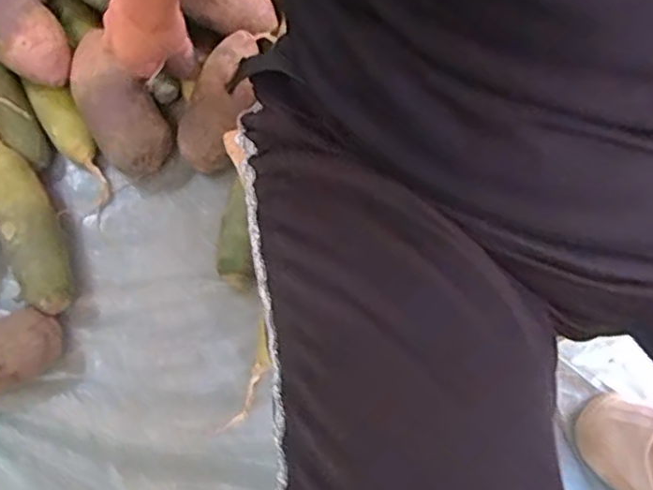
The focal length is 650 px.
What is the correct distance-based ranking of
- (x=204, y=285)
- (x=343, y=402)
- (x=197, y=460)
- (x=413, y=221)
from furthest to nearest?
(x=204, y=285), (x=197, y=460), (x=413, y=221), (x=343, y=402)

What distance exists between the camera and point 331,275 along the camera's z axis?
0.307 m

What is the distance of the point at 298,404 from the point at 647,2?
0.192 metres

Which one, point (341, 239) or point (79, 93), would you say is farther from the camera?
point (79, 93)

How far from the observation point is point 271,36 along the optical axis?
666 millimetres

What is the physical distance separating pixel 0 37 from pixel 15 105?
70mm

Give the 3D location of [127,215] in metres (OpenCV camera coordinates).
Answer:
(-0.219, -0.032, 0.690)

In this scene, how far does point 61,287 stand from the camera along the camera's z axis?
1.991 ft

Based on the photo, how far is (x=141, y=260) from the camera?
677 mm

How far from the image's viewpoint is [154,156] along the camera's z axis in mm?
673

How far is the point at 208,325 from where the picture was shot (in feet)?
2.154

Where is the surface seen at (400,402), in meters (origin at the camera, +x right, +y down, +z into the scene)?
(0.030, 0.066, 0.278)

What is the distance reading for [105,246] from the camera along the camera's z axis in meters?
0.676

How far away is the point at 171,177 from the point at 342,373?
475 millimetres

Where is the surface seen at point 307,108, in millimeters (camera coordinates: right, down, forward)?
(-11, -73, 346)

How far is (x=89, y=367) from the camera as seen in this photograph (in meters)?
0.630

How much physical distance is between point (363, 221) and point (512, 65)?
0.330 ft

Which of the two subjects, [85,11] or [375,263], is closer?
[375,263]

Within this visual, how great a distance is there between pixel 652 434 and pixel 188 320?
42.6 centimetres

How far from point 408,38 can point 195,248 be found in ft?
1.486

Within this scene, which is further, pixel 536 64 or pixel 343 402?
pixel 343 402

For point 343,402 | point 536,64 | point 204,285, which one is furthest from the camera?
point 204,285

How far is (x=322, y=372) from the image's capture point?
285mm
